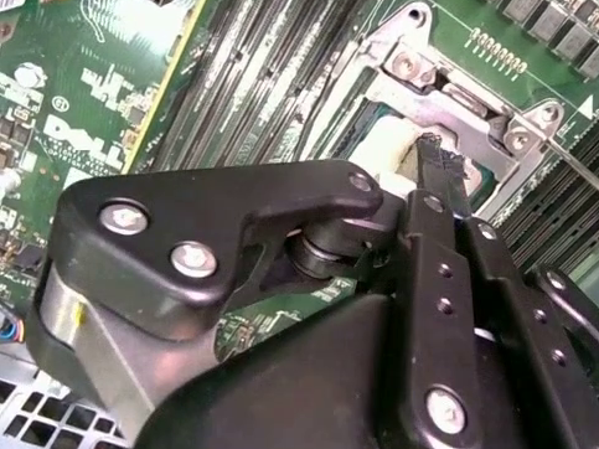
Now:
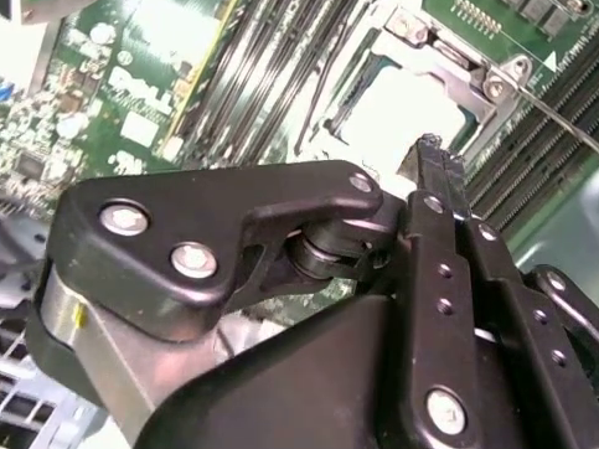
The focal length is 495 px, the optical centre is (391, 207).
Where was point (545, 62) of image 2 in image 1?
[579, 108]
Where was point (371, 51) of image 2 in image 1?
[365, 97]
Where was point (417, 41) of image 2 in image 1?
[422, 84]
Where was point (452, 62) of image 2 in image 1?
[465, 110]
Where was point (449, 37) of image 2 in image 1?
[462, 79]
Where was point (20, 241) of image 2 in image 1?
out of view
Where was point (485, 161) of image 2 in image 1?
[503, 221]
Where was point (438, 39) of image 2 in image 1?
[449, 81]
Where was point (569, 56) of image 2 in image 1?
out of view
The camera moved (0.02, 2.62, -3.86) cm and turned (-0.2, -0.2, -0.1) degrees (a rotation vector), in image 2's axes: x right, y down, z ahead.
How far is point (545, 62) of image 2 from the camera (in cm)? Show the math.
Same point in image 1: (579, 108)
Lens distortion: small
With the camera's turn undone = (579, 108) rotated by (0.2, 0.2, 0.1) degrees = (581, 106)
Disparity in y = 106 - 62 = 44 px
Pixels from centre = 106 - 207 = -101 px
Depth = (focal length * move down - pixels from centre * move ahead) / disparity = (495 * 2.62 - (-101) * (-3.86)) / 44 = (1296.9 - 389.86) / 44 = 907.04 / 44 = 20.6 cm
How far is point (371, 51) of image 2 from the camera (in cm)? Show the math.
Same point in image 1: (365, 97)
Lens distortion: small
With the camera's turn undone = (365, 97) rotated by (0.2, 0.2, 0.1) degrees = (367, 95)
Disparity in y = 95 - 51 = 44 px
Pixels from centre = 95 - 207 = -112 px
Depth = (focal length * move down - pixels from centre * move ahead) / disparity = (495 * 2.62 - (-112) * (-3.86)) / 44 = (1296.9 - 432.32) / 44 = 864.58 / 44 = 19.6 cm
